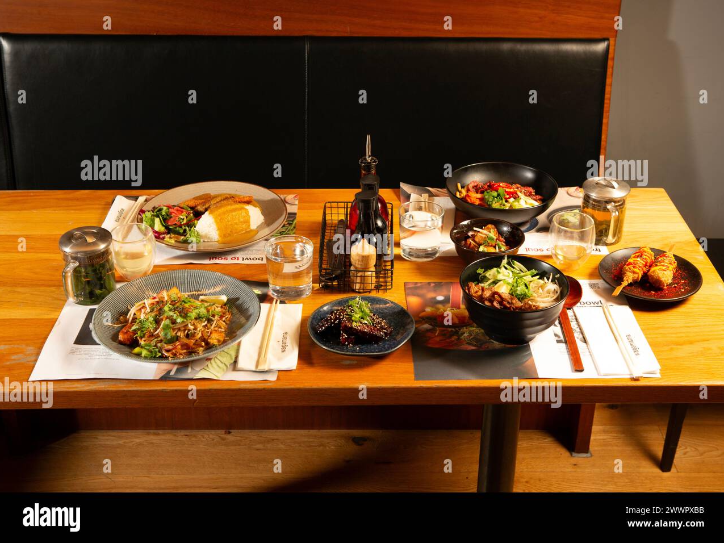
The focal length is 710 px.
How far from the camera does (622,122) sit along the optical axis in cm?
296

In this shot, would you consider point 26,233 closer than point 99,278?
No

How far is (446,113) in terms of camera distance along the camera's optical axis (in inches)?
92.9

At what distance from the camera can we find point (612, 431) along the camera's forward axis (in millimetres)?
2274

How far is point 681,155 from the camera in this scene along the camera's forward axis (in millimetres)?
3044

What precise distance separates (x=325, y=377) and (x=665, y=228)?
103 cm

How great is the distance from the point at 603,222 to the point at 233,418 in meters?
1.31

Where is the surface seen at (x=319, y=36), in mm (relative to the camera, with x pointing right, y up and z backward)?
(-142, 784, -2356)

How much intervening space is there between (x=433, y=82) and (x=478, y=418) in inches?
43.7

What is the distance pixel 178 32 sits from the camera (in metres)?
2.38

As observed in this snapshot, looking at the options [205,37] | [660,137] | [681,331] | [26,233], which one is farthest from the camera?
[660,137]

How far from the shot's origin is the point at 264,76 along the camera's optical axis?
2.31 meters

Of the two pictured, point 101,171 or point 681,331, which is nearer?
point 681,331

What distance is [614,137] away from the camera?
299 cm

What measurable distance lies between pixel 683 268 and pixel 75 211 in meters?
1.50

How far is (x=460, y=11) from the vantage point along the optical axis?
2363 millimetres

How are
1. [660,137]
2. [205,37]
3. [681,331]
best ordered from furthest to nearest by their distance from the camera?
[660,137]
[205,37]
[681,331]

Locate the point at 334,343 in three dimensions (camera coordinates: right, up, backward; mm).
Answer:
(-52, -136, -1343)

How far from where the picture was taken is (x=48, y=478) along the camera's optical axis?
2121 mm

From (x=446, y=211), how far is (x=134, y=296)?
0.84 m

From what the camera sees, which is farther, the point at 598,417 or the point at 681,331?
the point at 598,417

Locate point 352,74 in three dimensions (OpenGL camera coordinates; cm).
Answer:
(-3, 64, -230)

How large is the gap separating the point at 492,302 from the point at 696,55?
2080 mm
